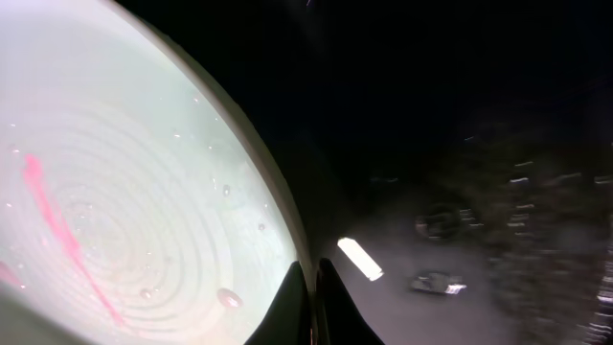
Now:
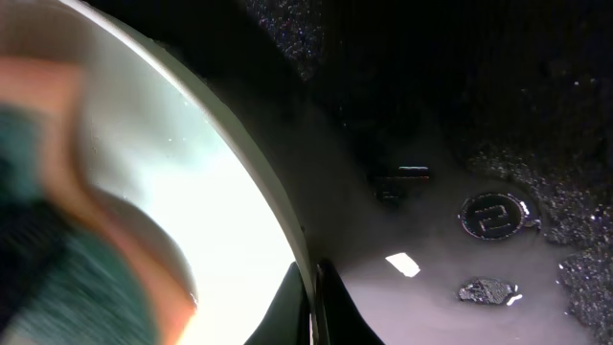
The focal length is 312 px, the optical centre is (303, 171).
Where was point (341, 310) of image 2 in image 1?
on the gripper
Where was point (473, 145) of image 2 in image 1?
[429, 162]
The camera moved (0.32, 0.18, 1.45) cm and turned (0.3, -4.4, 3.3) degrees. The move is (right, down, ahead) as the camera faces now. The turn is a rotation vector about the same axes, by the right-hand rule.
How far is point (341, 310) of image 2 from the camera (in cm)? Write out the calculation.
In image 1: it moves with the camera, so can't triangulate
Estimated depth ~ 6.3 cm
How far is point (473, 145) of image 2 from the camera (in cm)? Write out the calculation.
In image 1: (429, 162)
Lens distortion: small
With the camera's turn undone = (429, 162) rotated by (-0.3, 4.4, -3.3) degrees = (457, 155)
Disparity in x = 457 - 473 = -16 px
Pixels from centre = 457 - 303 = 154 px
Depth = (focal length * move right - pixels from centre * move ahead) / disparity = (312 * 0.32 - 154 * 1.45) / (-16) = (99.84 - 223.3) / (-16) = -123.46 / (-16) = 7.7 cm
